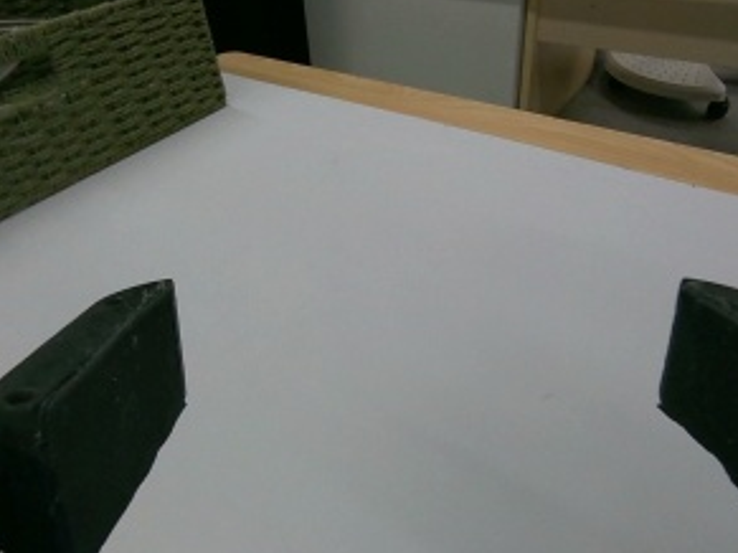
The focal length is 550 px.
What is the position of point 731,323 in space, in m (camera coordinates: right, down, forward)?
(0.054, 0.007, 0.081)

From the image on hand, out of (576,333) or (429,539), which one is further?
(576,333)

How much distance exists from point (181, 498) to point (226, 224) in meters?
0.20

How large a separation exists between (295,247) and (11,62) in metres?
0.25

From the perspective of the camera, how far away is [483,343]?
11.40 inches

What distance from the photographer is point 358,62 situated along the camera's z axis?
1700 millimetres

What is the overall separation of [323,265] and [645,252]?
0.20 metres

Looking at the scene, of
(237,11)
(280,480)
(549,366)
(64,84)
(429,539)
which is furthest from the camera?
(237,11)

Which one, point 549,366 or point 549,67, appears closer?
point 549,366

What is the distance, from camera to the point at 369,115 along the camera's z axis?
0.51 metres

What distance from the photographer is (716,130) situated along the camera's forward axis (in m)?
1.61

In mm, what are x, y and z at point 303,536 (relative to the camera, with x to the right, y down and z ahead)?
(-26, 104, 221)

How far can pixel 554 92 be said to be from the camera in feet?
5.47

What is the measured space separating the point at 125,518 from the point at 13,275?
0.22 meters

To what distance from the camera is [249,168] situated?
451mm

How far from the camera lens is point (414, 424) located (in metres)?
0.26

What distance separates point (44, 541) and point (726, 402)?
0.307ft

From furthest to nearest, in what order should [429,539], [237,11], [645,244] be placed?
[237,11]
[645,244]
[429,539]

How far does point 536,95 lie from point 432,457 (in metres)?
1.51

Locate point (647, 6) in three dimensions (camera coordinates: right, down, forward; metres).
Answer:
(0.643, -0.622, 1.247)

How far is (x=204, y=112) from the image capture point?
532mm

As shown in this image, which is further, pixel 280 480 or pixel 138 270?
pixel 138 270

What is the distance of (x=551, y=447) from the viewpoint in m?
0.24
